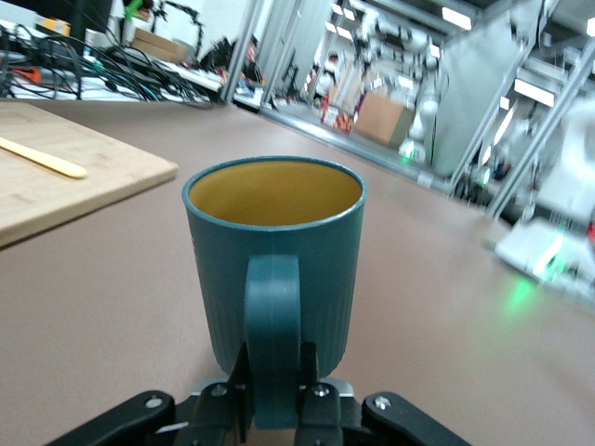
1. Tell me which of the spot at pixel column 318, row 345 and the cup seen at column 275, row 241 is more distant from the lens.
the spot at pixel column 318, row 345
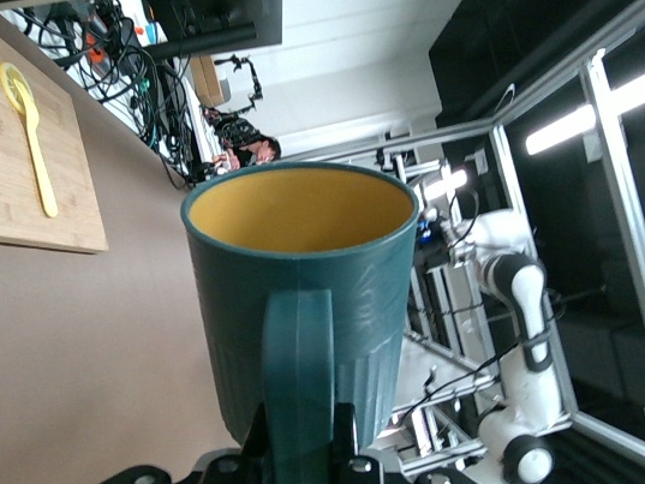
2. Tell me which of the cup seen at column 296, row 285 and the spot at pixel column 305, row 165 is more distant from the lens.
the spot at pixel column 305, row 165
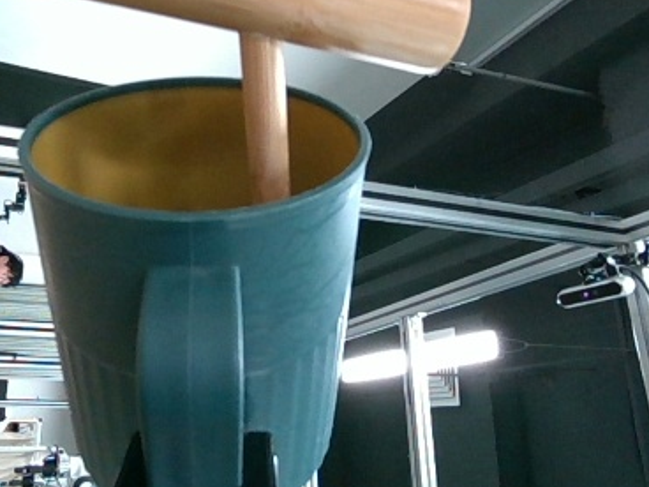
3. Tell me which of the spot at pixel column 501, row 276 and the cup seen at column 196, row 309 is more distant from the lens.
the spot at pixel column 501, row 276
